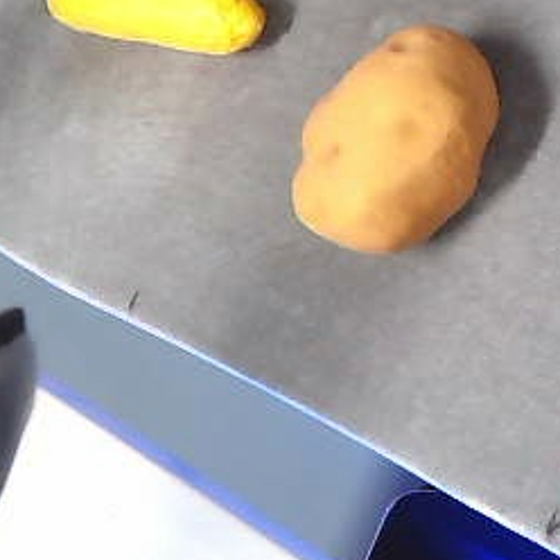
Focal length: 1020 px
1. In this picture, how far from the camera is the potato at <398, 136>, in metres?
0.360m from the camera.
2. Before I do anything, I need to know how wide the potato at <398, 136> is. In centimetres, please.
About 6.6cm across.
